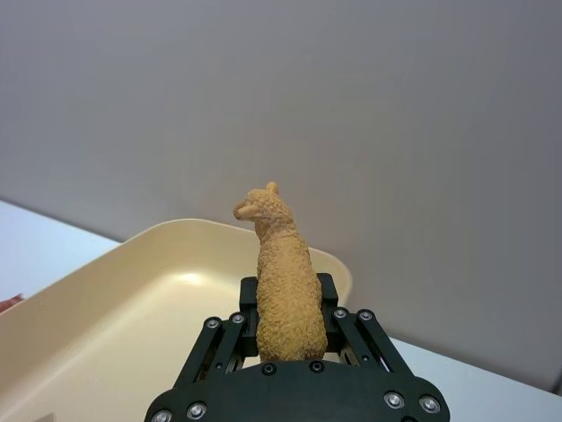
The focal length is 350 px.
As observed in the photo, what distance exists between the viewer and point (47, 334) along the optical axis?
1.063ft

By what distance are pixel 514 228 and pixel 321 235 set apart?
17.1 cm

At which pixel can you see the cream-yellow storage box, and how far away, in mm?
(162, 238), 433 mm

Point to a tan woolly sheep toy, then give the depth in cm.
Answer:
[285, 280], 15.2 cm

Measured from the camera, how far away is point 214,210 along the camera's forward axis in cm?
43.0

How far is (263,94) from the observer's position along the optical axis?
33.6 cm

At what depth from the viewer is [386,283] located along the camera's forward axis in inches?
14.28

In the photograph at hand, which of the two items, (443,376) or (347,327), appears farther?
(443,376)

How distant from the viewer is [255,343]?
5.69 inches

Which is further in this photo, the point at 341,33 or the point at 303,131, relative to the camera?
the point at 303,131

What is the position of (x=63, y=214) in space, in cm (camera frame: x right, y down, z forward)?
(-36.2, 0.5, 58.1)

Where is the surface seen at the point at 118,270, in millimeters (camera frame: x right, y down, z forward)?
(-179, 66, 385)

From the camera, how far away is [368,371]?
0.109 m

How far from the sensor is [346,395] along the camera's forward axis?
10.2 cm

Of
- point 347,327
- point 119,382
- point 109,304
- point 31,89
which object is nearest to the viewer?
point 347,327

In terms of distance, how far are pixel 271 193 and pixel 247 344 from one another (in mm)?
69

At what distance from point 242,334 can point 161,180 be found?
346 millimetres

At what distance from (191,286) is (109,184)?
0.641ft

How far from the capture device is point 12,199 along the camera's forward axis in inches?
25.14
